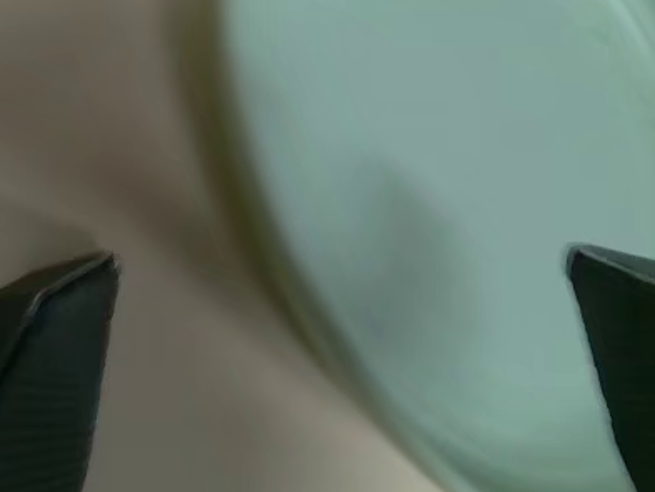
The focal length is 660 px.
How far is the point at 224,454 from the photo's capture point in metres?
0.103

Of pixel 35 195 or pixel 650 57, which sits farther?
pixel 650 57

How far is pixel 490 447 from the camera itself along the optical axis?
129mm

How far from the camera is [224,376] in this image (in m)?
0.107

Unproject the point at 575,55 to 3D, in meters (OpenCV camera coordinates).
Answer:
(0.077, -0.059, 0.208)

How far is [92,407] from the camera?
3.26 inches

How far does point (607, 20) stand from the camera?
8.68 inches

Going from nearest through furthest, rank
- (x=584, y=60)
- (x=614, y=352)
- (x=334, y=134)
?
(x=614, y=352) → (x=334, y=134) → (x=584, y=60)

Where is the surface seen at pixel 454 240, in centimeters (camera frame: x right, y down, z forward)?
(2.7, -0.1, 14.5)

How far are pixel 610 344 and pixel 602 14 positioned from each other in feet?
0.537

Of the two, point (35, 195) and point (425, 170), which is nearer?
point (35, 195)

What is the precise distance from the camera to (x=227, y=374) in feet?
0.354

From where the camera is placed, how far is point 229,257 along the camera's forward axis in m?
0.114

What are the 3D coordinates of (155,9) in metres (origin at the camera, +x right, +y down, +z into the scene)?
(-0.032, -0.044, 0.119)

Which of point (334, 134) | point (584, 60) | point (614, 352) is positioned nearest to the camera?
point (614, 352)

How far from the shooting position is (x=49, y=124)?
0.330 ft

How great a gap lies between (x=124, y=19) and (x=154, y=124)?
20 mm

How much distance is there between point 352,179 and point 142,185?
0.043 meters

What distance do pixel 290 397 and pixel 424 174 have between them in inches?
2.33

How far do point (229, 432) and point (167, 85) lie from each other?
0.201 feet

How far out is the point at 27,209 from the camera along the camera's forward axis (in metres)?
0.095

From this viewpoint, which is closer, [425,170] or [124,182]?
[124,182]
